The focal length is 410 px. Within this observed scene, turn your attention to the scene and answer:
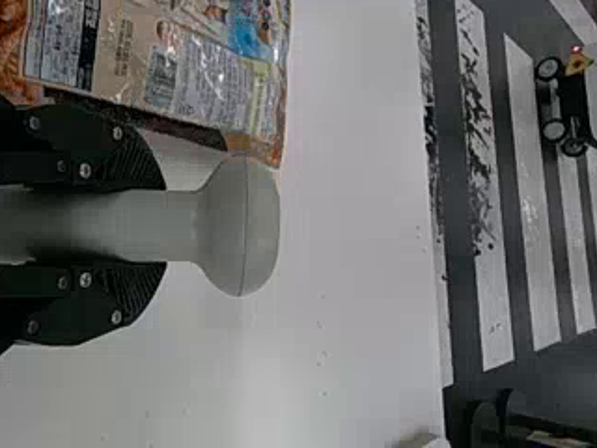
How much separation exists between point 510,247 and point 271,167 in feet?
8.663

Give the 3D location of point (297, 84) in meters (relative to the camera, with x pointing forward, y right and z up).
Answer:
(0.405, -0.001, 0.139)

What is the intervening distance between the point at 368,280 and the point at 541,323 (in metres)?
2.924

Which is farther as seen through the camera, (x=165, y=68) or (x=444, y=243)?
(x=444, y=243)

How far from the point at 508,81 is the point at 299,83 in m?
3.047

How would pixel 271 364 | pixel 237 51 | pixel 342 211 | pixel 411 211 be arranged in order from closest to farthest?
pixel 237 51 → pixel 271 364 → pixel 342 211 → pixel 411 211

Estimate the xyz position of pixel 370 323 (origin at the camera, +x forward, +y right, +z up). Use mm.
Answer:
(435, 77, -107)

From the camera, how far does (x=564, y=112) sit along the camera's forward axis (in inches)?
125.43

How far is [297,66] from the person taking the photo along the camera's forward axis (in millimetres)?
408

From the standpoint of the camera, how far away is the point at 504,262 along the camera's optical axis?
2.511 m

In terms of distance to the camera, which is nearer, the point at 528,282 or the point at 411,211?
the point at 411,211

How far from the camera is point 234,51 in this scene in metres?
0.300

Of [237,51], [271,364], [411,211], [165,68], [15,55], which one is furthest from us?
[411,211]

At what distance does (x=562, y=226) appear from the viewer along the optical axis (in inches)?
131.98

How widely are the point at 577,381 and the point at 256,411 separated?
12.315 ft

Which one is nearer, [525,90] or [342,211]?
[342,211]

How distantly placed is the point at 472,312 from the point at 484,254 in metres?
0.365

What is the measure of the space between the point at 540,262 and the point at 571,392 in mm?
1057

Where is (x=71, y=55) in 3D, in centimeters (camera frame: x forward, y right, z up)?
(23.8, -13.5, 10.1)

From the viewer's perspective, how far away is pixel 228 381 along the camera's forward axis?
12.42 inches

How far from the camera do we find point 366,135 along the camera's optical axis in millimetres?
469

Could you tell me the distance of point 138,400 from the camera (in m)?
0.270

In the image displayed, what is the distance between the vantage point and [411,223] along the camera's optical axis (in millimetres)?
508
